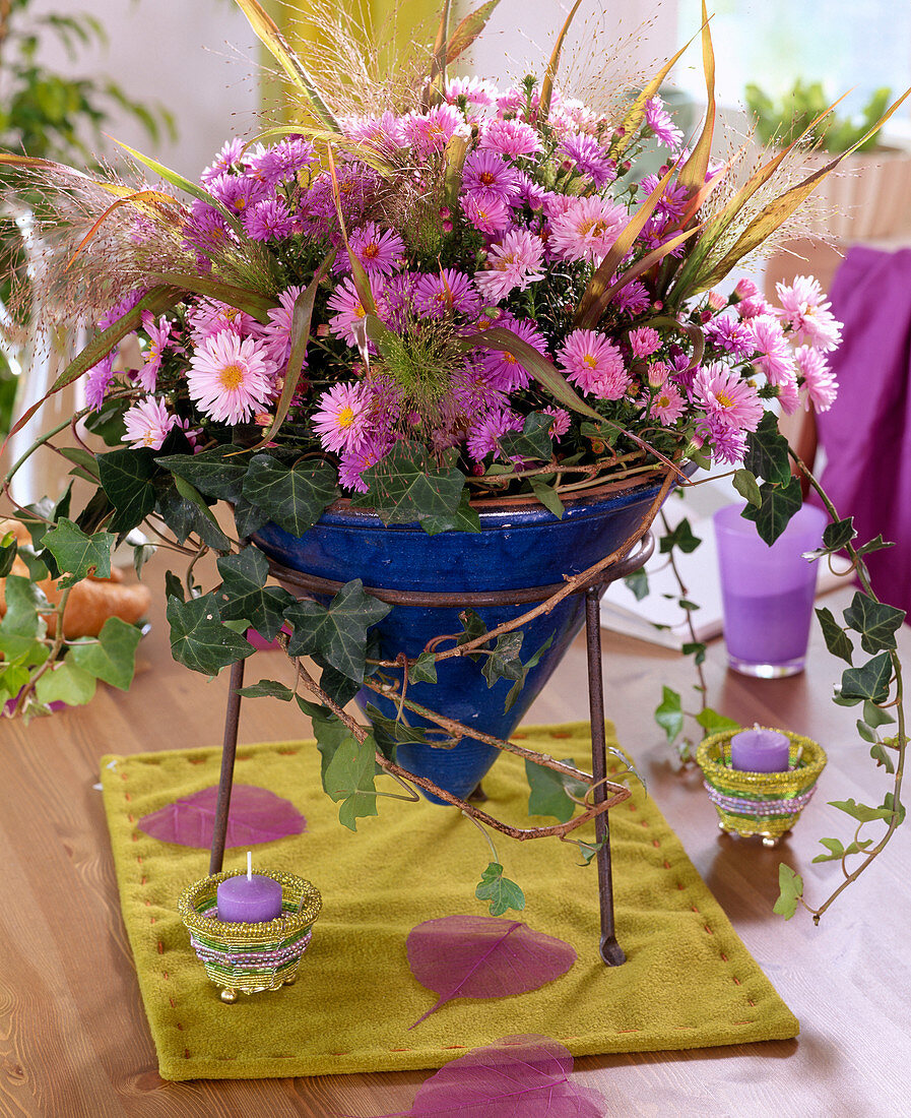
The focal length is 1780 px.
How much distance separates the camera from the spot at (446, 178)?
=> 80.6 centimeters
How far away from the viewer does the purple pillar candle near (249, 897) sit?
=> 88.3 centimeters
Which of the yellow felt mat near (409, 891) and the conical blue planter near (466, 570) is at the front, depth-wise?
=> the conical blue planter
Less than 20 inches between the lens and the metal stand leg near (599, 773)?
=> no
